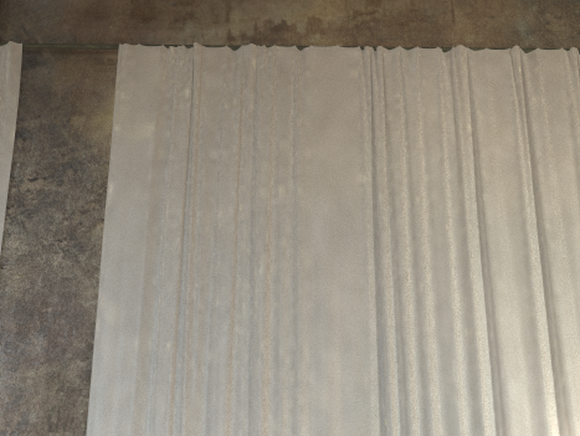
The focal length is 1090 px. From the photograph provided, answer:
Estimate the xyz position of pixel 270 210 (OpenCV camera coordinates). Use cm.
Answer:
(-19, -6, 1044)

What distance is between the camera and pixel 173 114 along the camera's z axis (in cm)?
1095

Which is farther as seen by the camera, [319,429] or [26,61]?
[26,61]

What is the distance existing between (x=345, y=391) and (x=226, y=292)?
1.42 m

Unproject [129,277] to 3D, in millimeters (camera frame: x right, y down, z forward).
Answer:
(-1472, 545, 9986)

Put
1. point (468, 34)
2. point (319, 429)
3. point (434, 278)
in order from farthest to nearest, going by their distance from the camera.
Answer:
1. point (468, 34)
2. point (434, 278)
3. point (319, 429)

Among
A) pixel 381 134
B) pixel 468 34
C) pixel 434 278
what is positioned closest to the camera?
pixel 434 278

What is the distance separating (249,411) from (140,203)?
2.34 metres

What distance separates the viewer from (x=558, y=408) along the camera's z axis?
9594 millimetres

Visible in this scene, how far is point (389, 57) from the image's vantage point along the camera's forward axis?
1148 cm

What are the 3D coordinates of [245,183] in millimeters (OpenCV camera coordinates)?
(-434, -323, 10611)

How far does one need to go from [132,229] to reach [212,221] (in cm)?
76

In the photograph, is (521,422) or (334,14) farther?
(334,14)

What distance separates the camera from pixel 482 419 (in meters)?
9.37

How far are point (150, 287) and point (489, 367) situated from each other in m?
3.14

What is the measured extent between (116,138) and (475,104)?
3.55 meters

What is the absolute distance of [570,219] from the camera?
1055cm

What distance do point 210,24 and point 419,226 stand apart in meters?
3.25

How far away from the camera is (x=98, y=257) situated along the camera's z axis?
33.7ft

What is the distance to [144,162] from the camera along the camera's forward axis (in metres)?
10.7

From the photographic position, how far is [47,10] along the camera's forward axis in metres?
11.8

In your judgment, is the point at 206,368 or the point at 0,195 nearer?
the point at 206,368

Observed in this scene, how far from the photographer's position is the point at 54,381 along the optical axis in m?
9.56
